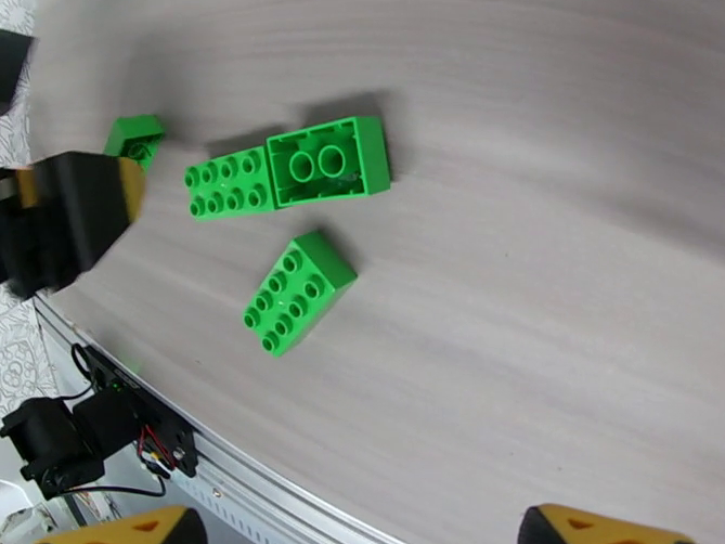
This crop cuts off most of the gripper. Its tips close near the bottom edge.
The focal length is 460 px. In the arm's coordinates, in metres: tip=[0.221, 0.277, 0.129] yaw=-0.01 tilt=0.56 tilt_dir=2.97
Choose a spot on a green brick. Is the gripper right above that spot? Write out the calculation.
Green brick: at (311, 275)
Where the gripper would land: (523, 333)
Error right in the image ≈ -0.093 m
Error up in the image ≈ 0.015 m
Image right, in the arm's axes = (cos(yaw), sin(yaw)) = (cos(-0.01), sin(-0.01)) = (1.000, -0.010)
Image up, in the arm's axes = (-sin(yaw), cos(yaw)) = (0.010, 1.000)
Move = error right * image right + error up * image up = -0.093 * (1.000, -0.010) + 0.015 * (0.010, 1.000) = (-0.093, 0.016) m
New position = tip + move = (0.221, 0.277) + (-0.093, 0.016) = (0.128, 0.293) m
Distance to move = sqrt((-0.093)^2 + 0.016^2) = 0.094 m
Lined up (within 0.02 m)? 0.094 >= 0.02, so no
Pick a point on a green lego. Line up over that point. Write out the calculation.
Green lego: at (230, 186)
Where the gripper would land: (523, 333)
Error right in the image ≈ -0.143 m
Error up in the image ≈ 0.055 m
Image right, in the arm's axes = (cos(yaw), sin(yaw)) = (cos(-0.01), sin(-0.01)) = (1.000, -0.010)
Image up, in the arm's axes = (-sin(yaw), cos(yaw)) = (0.010, 1.000)
Move = error right * image right + error up * image up = -0.143 * (1.000, -0.010) + 0.055 * (0.010, 1.000) = (-0.142, 0.056) m
New position = tip + move = (0.221, 0.277) + (-0.142, 0.056) = (0.079, 0.333) m
Distance to move = sqrt((-0.142)^2 + 0.056^2) = 0.153 m
Already lined up (within 0.02 m)? 0.153 >= 0.02, so no
